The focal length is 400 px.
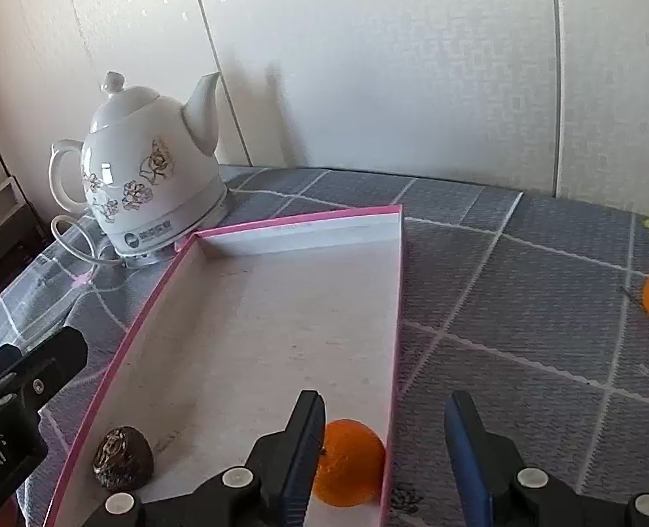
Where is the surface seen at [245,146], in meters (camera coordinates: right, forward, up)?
(-0.114, 0.539, 0.163)

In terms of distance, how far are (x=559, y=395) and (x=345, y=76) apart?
1.138 ft

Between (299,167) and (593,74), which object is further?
(299,167)

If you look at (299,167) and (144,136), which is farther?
(299,167)

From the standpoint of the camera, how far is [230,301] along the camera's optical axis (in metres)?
0.313

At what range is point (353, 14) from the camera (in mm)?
329

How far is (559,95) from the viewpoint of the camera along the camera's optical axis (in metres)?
0.269

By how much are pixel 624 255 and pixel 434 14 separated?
0.823 feet

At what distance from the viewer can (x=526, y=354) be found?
7.99 inches

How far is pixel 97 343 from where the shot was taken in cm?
30.6

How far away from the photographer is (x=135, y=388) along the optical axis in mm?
257

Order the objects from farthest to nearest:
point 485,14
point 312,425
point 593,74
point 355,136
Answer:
point 355,136 > point 485,14 > point 593,74 > point 312,425

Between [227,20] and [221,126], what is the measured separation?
16.1cm

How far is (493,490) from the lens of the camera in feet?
0.215

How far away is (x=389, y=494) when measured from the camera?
0.149 metres

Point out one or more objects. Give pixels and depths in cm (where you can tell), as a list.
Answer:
- tray [395,296]
- table [555,309]: 22.0 cm

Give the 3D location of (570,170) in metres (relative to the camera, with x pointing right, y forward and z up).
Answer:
(0.212, 0.299, 0.086)

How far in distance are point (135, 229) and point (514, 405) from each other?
0.370m
